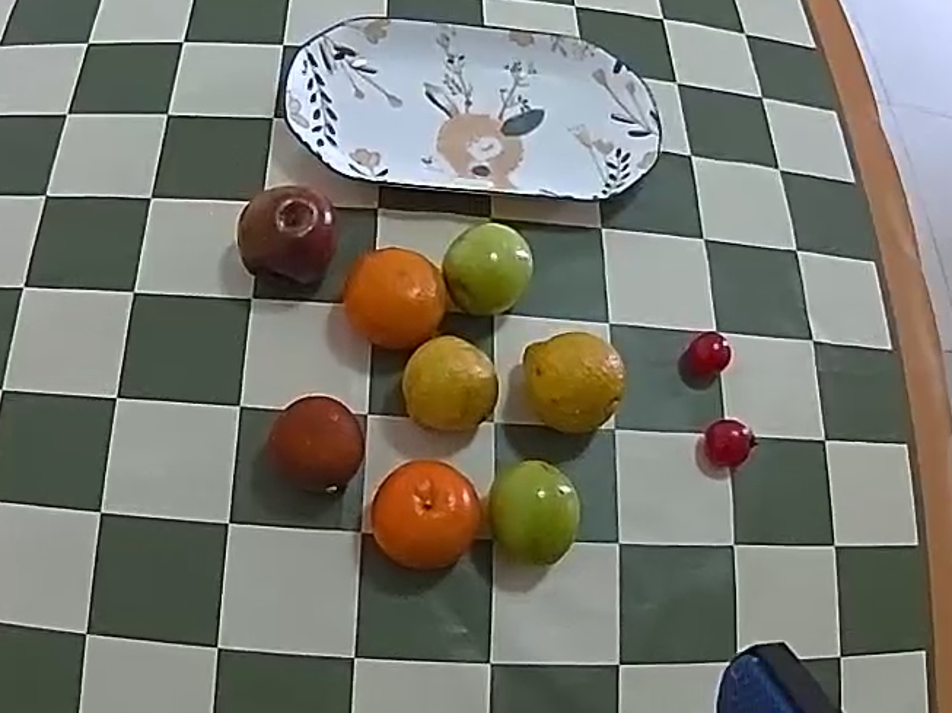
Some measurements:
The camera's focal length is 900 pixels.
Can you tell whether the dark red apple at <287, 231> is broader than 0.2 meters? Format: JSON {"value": false}
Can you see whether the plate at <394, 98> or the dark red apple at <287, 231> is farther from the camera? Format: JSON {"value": "plate"}
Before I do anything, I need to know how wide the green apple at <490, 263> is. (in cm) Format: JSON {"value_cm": 5.7}
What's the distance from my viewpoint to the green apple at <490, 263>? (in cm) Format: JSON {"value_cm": 54.8}
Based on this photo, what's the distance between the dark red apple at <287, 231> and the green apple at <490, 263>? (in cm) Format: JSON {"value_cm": 12.7}
